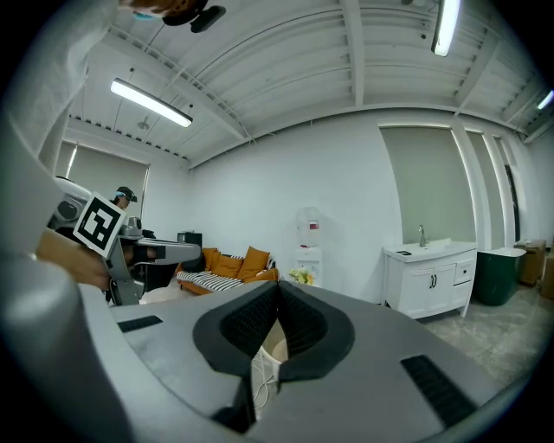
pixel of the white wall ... <346, 189>
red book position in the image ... Can't see any red book.
